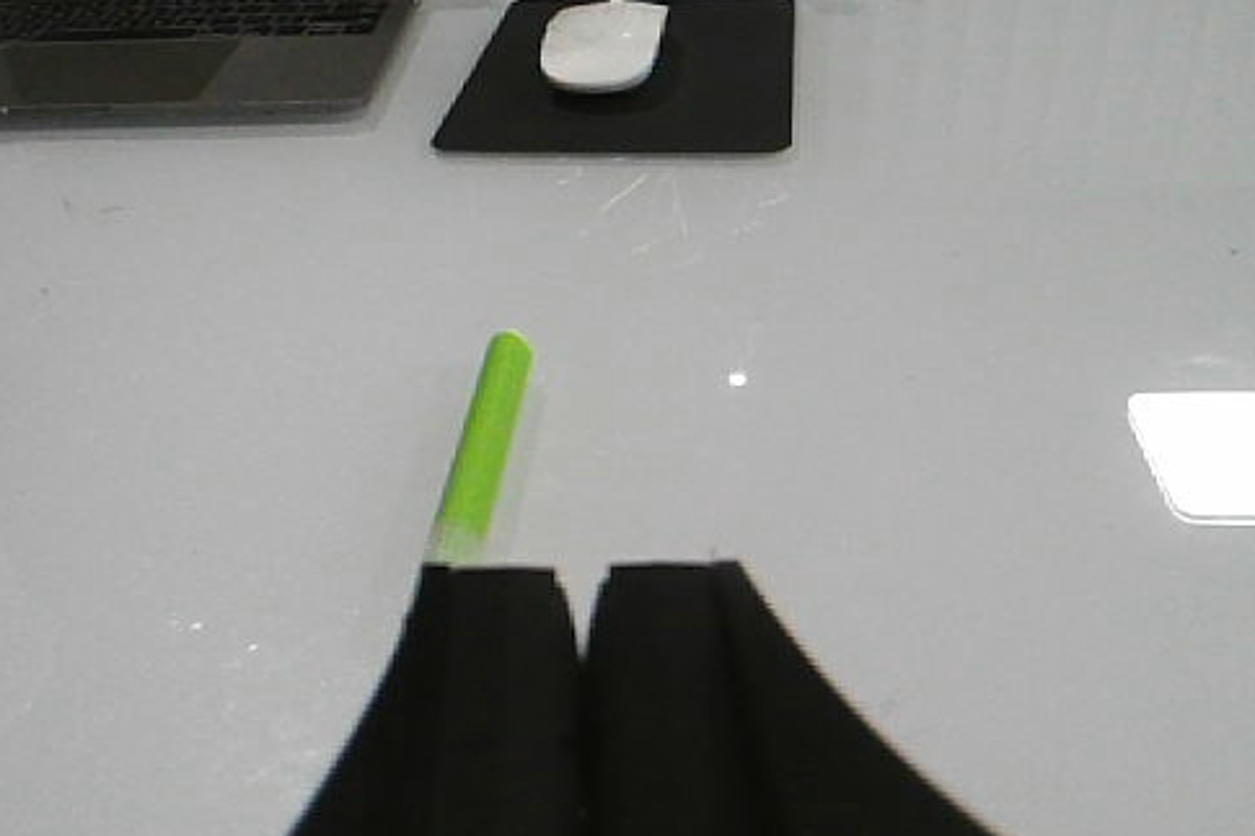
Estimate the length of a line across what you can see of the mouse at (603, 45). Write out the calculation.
True size ≈ 5.7 cm
Opposite edges: (542, 45), (658, 45)
Size in pixels = 658 − 542 = 116 px
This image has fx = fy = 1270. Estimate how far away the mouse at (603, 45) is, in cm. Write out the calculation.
Depth = focal length × true size / size in pixels = 1270 × 5.7 / 116 = 62.4 cm
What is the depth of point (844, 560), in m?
0.343
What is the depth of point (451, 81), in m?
0.653
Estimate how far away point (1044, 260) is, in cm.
46.7
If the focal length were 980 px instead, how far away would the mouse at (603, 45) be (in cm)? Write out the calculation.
Depth = focal length × true size / size in pixels = 980 × 5.7 / 116 = 48.2 cm
